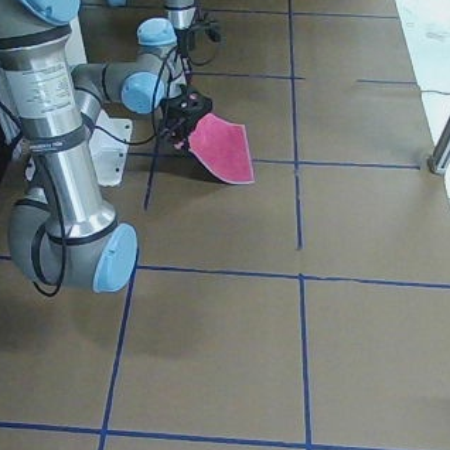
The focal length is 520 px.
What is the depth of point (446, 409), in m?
1.048
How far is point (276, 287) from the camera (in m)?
1.214
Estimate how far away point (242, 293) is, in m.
1.204
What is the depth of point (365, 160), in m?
1.469
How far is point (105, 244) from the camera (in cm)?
83.3
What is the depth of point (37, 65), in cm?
67.0
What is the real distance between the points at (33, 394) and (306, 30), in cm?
155.7
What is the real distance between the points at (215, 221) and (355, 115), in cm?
60.8
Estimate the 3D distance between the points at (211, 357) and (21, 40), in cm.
70.0
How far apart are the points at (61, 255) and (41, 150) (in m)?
0.182
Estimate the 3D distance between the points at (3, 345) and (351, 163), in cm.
102.7
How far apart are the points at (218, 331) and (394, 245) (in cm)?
50.3
